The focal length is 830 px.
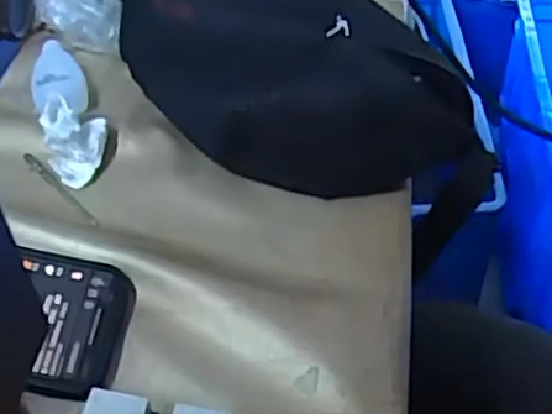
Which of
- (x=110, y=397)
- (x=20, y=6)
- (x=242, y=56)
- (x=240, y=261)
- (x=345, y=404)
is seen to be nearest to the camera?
(x=20, y=6)

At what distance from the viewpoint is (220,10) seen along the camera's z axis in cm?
51.3

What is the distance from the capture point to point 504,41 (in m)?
1.44

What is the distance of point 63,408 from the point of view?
0.36 m

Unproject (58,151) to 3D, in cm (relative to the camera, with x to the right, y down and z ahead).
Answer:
(-13.1, -3.3, 49.4)

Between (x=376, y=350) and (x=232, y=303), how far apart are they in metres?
0.08

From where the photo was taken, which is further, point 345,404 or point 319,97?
point 319,97

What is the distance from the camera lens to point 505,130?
1.38 m

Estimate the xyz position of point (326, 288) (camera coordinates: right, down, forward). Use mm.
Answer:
(27, 44, 446)

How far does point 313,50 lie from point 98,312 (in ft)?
0.63

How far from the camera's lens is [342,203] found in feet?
1.59

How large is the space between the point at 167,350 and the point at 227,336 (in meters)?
0.03

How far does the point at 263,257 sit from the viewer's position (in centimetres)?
45.8

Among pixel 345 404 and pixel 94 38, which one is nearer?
pixel 345 404

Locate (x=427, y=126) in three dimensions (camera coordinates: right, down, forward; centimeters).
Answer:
(8.7, -4.6, 48.1)

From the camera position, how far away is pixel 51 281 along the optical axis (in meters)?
0.43

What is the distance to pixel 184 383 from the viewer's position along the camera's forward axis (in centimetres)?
41.1

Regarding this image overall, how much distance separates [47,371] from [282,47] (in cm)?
22.8

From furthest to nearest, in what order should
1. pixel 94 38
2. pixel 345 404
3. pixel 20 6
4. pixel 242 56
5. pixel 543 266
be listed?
1. pixel 543 266
2. pixel 94 38
3. pixel 242 56
4. pixel 345 404
5. pixel 20 6

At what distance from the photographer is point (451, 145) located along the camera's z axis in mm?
494

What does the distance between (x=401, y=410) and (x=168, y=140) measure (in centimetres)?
22.5

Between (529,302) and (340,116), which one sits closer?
(340,116)

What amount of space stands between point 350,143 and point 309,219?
5.1cm
